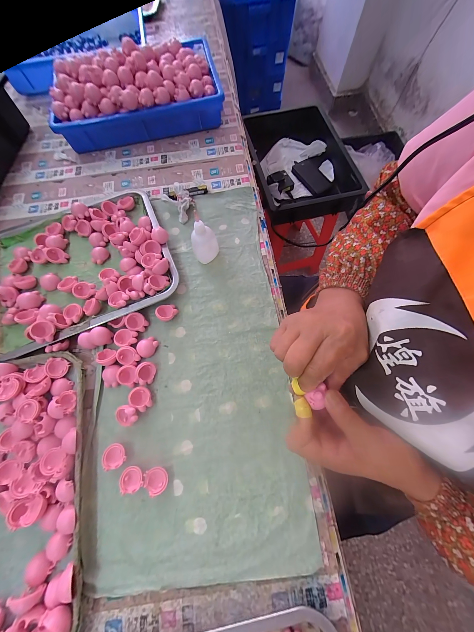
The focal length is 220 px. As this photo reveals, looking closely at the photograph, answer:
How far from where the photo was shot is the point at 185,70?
45.9 centimetres

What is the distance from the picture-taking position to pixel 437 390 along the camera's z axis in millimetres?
193

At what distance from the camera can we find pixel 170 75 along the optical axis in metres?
0.45

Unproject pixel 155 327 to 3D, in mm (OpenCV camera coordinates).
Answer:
(-134, 19, 362)

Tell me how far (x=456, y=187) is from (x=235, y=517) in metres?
0.42

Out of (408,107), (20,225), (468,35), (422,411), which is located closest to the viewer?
(422,411)

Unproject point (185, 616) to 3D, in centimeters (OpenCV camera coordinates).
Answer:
(-5.9, 34.2, 25.1)

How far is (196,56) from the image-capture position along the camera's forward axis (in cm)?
48.1

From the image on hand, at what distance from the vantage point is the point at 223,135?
0.50 m

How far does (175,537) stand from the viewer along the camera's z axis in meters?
0.27

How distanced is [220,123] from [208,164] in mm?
119

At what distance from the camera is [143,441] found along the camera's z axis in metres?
0.31

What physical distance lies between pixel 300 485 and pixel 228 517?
0.10 metres

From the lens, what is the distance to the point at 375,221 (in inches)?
11.67

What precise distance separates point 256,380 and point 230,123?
57.6 cm

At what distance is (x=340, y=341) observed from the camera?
0.679 feet

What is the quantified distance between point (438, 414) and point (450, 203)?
177 millimetres

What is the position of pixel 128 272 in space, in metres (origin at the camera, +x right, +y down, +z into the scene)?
(-0.184, -0.073, 0.375)

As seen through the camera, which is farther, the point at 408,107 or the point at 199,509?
the point at 408,107

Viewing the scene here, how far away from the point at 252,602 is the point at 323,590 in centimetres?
8.3

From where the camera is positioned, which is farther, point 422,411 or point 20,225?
point 20,225

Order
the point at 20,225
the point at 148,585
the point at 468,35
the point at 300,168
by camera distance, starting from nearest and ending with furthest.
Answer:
the point at 148,585
the point at 20,225
the point at 300,168
the point at 468,35

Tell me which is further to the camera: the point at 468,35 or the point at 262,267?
the point at 468,35
